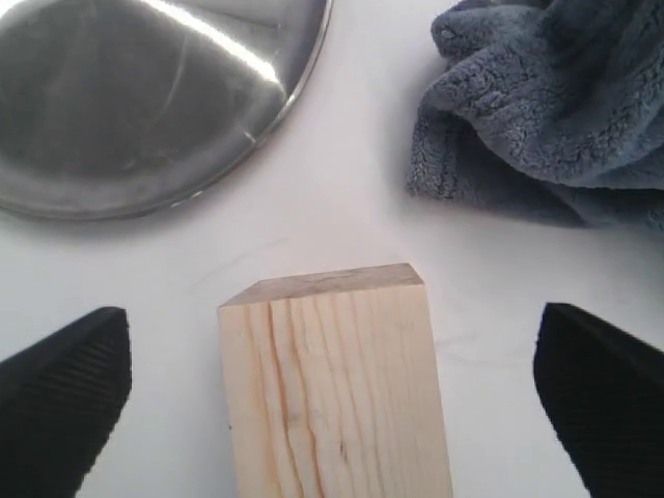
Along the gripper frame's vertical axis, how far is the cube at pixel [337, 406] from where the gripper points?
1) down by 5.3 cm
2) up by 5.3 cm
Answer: 1) down by 5.3 cm
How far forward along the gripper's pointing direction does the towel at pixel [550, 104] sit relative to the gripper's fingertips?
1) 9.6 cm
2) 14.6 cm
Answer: 1) 9.6 cm
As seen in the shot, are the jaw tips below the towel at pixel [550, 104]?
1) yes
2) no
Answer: 1) yes
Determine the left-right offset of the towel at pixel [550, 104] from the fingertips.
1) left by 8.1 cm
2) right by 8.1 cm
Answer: 2) right by 8.1 cm
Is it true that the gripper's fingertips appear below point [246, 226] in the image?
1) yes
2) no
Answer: 1) yes
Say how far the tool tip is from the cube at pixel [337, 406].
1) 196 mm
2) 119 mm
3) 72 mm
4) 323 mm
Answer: 3) 72 mm
